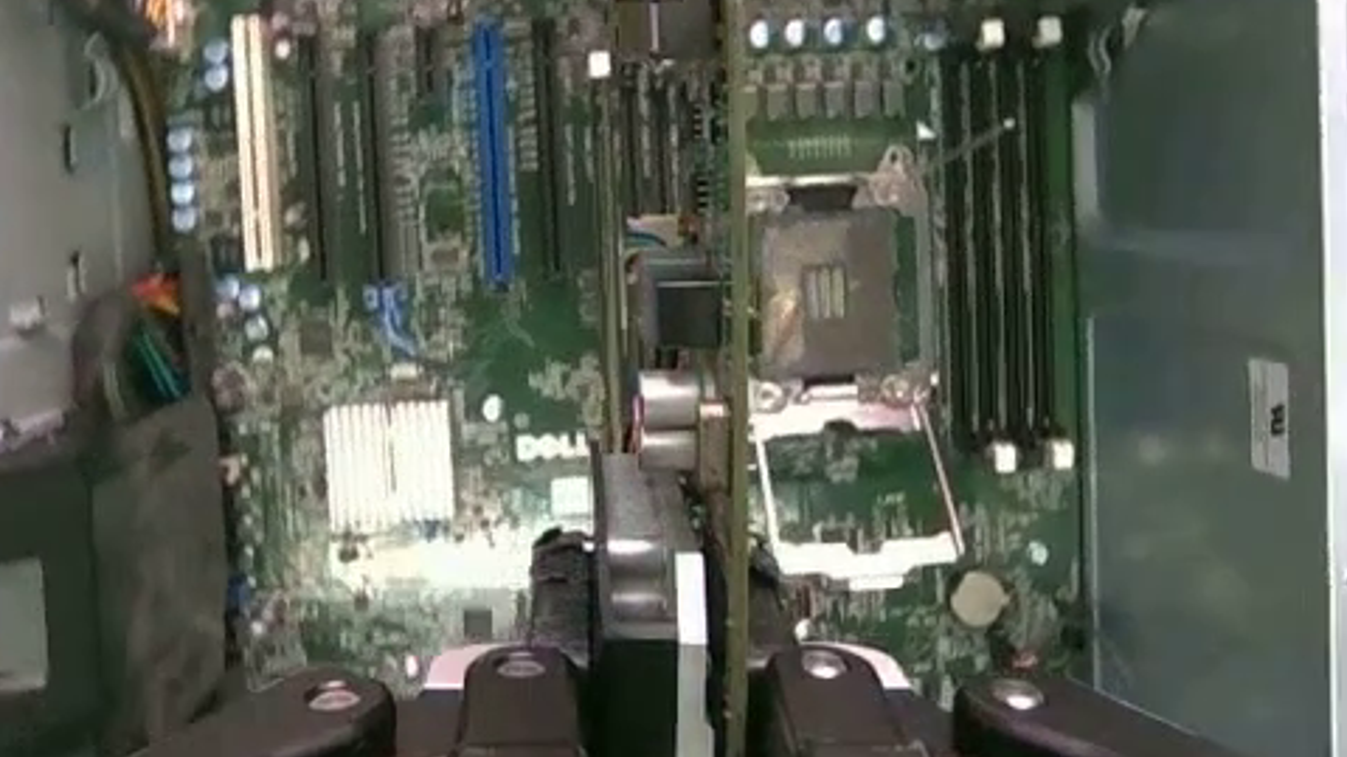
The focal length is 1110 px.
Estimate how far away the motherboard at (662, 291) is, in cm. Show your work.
Physical size: about 30.6 cm
Edges: (216, 344), (1068, 244)
Apparent size = sqrt((1068 - 216)^2 + (344 - 244)^2) = 858 px
Distance = focal length * physical size / apparent size = 1110 * 30.6 / 858 = 39.6 cm
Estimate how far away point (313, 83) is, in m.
0.387
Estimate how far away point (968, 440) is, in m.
0.396
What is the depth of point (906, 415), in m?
0.389
